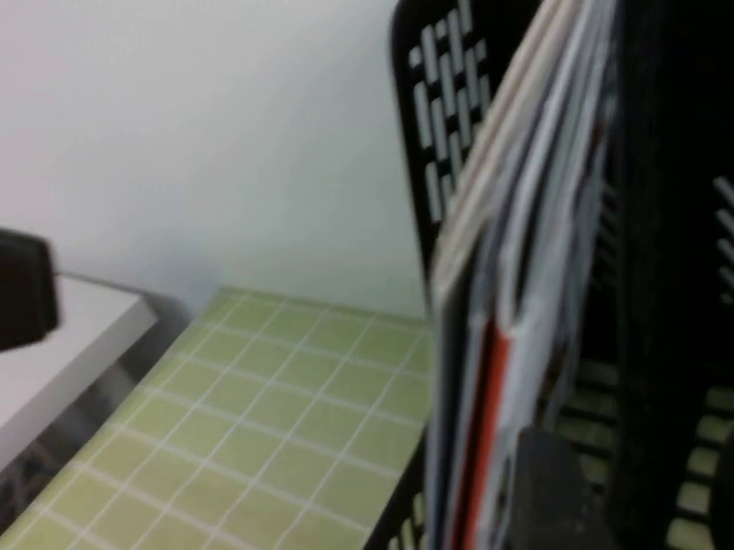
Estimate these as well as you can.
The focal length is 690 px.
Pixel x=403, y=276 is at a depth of 51.8 cm.
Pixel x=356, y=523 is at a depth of 43.4 cm.
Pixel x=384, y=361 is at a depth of 52.7 cm.
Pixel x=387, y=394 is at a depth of 50.2 cm.
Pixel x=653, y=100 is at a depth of 27.0 cm.
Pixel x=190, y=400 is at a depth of 56.2 cm.
